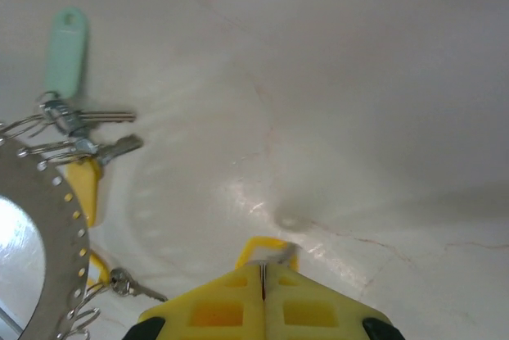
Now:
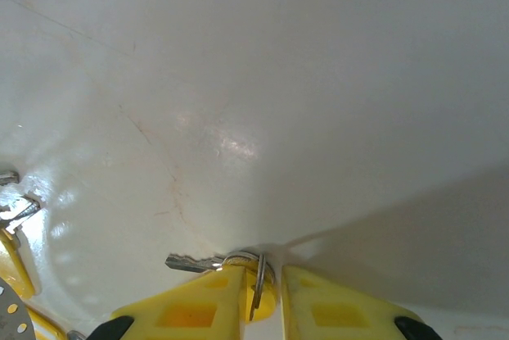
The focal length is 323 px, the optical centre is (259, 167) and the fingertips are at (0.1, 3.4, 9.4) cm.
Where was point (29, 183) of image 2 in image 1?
[143, 124]
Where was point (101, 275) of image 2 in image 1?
[174, 209]
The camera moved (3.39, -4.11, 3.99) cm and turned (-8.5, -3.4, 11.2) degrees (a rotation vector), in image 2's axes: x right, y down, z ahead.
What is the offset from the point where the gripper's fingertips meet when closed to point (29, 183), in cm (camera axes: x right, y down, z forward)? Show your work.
Same point in image 1: (143, 124)
Lens distortion: small
Without the rotation = (143, 124) rotated by (8.5, 3.4, -11.2) degrees = (151, 98)
Disparity in x = 151 - 29 = 122 px
Pixels from centre = 151 - 259 = -108 px
Depth = (focal length × move right - pixels from centre × move ahead) / disparity = (323 × 3.39 - (-108) × 3.99) / 122 = (1094.97 - (-430.92)) / 122 = 1525.89 / 122 = 12.5 cm
Right of the camera = (x - centre x) × depth / focal length = (29 - 259) × 12.5 / 323 = -8.9 cm
Down from the camera = (y - centre y) × depth / focal length = (183 - 167) × 12.5 / 323 = 0.6 cm
Offset = (right, down, depth) - fingertips = (-8.9, 0.6, 12.5) - (0.1, 3.4, 9.4) = (-9.0, -2.8, 3.1) cm
Is that point where the fingertips would close? no
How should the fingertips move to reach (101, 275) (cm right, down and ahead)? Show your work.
Same point in image 1: (174, 209)
Lens distortion: small
Without the rotation = (174, 209) rotated by (8.5, 3.4, -11.2) degrees = (200, 174)
Disparity in y = 174 - 275 = -101 px
Pixels from centre = 174 - 167 = 7 px
Depth = (focal length × move down - pixels from centre × move ahead) / disparity = (323 × (-4.11) - 7 × 3.99) / (-101) = (-1327.53 - 27.93) / (-101) = -1355.46 / (-101) = 13.4 cm
Right of the camera = (x - centre x) × depth / focal length = (101 - 259) × 13.4 / 323 = -6.6 cm
Down from the camera = (y - centre y) × depth / focal length = (275 - 167) × 13.4 / 323 = 4.5 cm
Offset = (right, down, depth) - fingertips = (-6.6, 4.5, 13.4) - (0.1, 3.4, 9.4) = (-6.7, 1.1, 4.0) cm
Is that point where the fingertips would close? no
